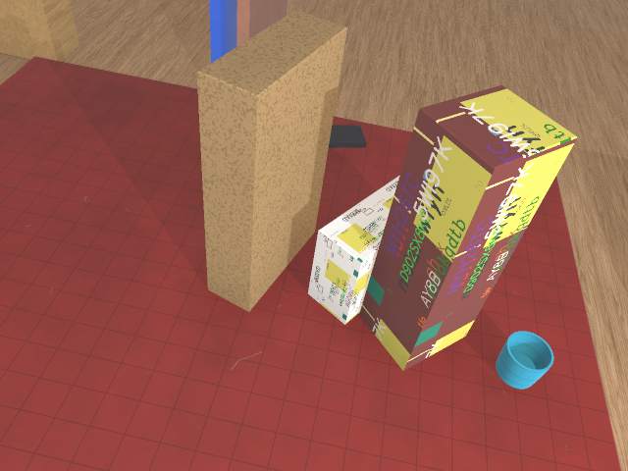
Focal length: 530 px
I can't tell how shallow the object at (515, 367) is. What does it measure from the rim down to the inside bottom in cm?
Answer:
2
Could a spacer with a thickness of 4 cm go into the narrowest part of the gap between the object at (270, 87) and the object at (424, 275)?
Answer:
yes
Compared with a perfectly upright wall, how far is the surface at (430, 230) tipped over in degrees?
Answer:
0
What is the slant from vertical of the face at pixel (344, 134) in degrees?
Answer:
90
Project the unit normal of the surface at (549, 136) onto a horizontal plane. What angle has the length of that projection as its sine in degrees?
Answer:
0
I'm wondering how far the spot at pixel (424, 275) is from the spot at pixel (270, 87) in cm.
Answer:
15
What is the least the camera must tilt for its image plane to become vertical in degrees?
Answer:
46
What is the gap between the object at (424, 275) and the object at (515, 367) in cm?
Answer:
3
